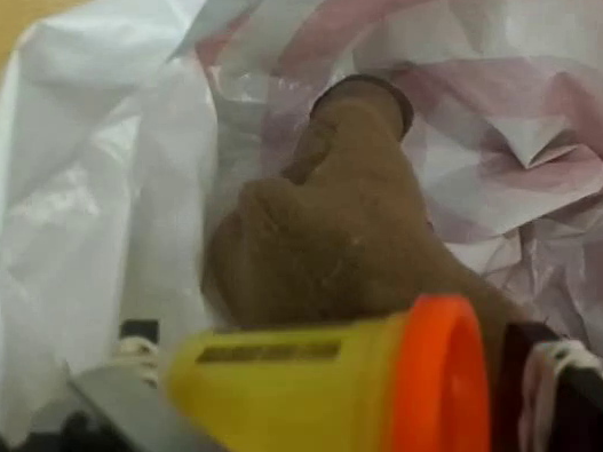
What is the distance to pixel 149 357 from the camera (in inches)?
5.64

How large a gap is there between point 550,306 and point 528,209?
0.04 metres

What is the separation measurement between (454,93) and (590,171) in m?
0.06

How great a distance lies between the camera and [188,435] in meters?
0.11

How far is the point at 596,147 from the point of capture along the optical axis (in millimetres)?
318

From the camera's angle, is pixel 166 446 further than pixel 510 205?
No

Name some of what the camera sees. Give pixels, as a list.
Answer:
- plastic bag (68, 173)
- brown moose toy (348, 243)
- yellow container (292, 415)

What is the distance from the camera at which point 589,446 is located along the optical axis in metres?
0.14

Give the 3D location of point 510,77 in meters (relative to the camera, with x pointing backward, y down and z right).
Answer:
(-0.304, -0.051, 0.071)

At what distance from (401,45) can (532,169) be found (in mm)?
64

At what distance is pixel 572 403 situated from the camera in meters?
0.14

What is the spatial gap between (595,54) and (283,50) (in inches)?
4.15

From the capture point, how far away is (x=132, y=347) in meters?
0.15

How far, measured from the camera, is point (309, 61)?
30.3 centimetres

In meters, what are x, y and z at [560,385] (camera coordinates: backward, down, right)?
(-0.150, 0.027, 0.043)

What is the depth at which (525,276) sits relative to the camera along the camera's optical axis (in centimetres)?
31.4

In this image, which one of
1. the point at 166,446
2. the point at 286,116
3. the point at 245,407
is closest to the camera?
the point at 166,446

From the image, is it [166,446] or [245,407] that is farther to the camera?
[245,407]
